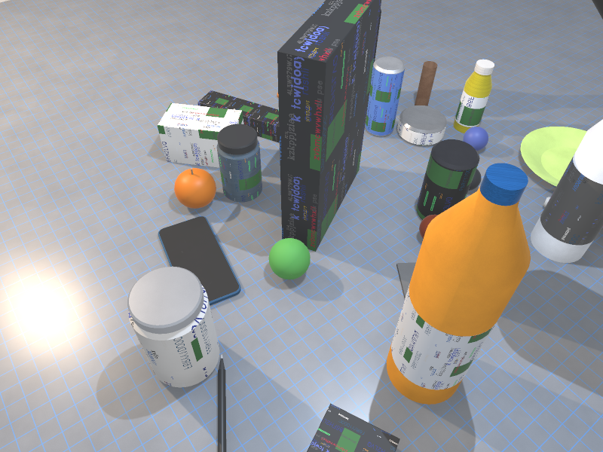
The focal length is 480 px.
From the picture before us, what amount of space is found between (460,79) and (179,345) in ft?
2.732

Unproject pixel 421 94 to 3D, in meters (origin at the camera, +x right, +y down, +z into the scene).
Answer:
(0.231, -0.253, 0.930)

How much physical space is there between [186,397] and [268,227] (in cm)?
27.9

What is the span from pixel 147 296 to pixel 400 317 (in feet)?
0.863

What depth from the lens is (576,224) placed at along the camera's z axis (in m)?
0.643

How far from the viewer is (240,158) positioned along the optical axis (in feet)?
2.298

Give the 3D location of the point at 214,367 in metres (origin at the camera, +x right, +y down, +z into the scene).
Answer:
(-0.103, 0.168, 0.574)

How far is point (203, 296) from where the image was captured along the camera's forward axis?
49.9 centimetres

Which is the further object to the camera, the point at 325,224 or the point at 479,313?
the point at 325,224

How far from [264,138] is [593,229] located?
1.781 ft

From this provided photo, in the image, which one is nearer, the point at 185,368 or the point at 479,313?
the point at 479,313

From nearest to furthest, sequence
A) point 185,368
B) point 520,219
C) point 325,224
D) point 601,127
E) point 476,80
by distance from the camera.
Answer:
1. point 520,219
2. point 185,368
3. point 601,127
4. point 325,224
5. point 476,80

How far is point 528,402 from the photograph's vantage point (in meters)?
0.559

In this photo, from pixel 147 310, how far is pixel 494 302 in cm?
32.3

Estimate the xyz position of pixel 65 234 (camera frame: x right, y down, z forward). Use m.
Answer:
(-0.352, 0.013, 0.722)

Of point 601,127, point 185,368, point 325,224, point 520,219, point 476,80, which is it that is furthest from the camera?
point 476,80

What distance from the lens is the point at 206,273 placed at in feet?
2.187

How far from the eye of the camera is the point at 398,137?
89.2cm

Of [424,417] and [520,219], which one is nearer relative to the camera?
[520,219]

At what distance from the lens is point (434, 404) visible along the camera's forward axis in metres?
0.556

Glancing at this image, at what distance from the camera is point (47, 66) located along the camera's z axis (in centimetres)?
104.4

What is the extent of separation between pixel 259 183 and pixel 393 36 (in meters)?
0.623

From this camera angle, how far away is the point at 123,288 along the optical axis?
2.158ft
